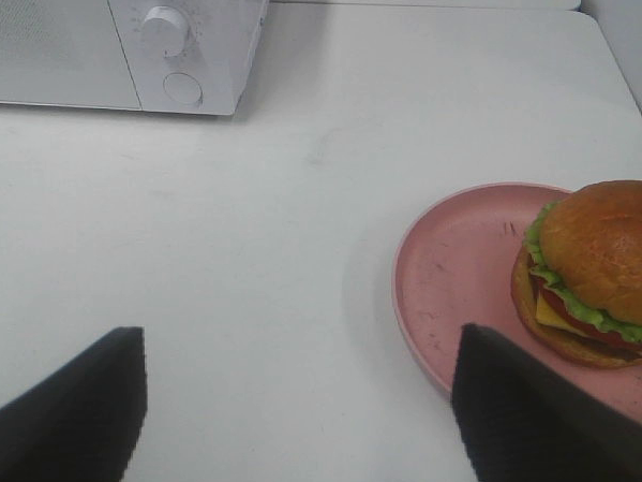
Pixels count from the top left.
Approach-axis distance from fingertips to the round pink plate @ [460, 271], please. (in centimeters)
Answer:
27.5 cm ahead.
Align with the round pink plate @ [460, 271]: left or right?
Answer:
From what I can see, right.
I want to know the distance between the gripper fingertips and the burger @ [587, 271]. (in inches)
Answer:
Approximately 10.5 in.
